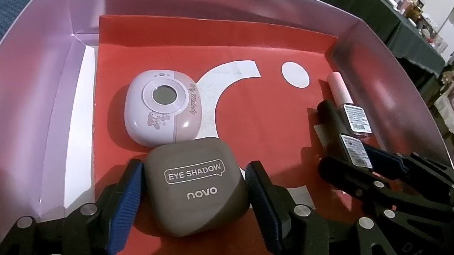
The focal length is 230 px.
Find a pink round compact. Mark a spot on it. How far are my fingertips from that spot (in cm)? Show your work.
Where the fingertips would meet: at (193, 167), depth ~ 13.1 cm
Pink round compact: at (162, 108), depth ~ 12.6 cm
Forward = object depth - fingertip depth = 12.6 - 13.1 = -0.5 cm
Right of the fingertips ~ -1.7 cm
Down from the fingertips ~ -3.5 cm
Straight-line distance = sqrt(forward**2 + right**2 + down**2) = sqrt((-0.5)**2 + (-1.7)**2 + (-3.5)**2) = 3.9 cm
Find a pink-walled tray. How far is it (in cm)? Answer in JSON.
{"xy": [10, 101], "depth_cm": 8.5}
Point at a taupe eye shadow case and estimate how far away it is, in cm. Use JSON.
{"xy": [196, 197], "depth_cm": 10.1}
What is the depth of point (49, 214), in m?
0.10
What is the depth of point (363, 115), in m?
0.17
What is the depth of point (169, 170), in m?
0.11
